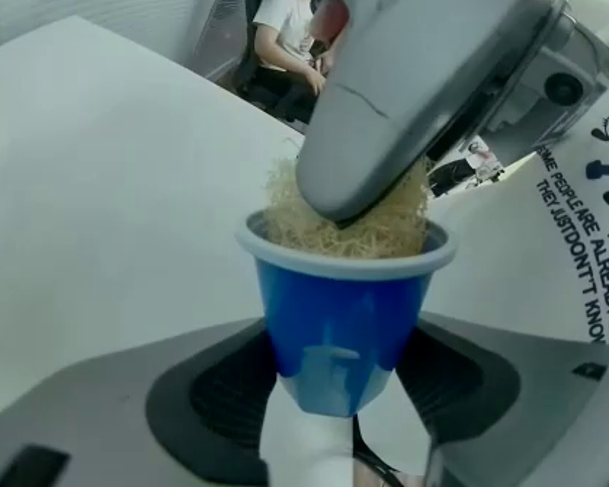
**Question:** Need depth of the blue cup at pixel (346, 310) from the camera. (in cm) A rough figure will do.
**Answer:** 5

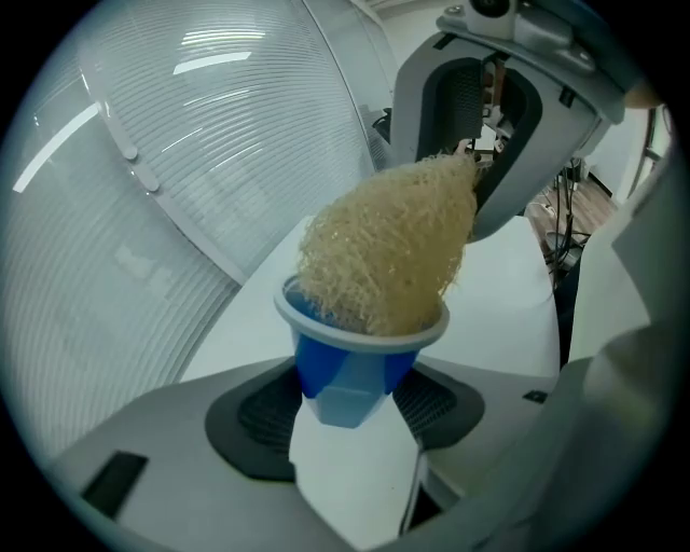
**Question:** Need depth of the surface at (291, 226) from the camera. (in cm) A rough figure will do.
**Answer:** 54

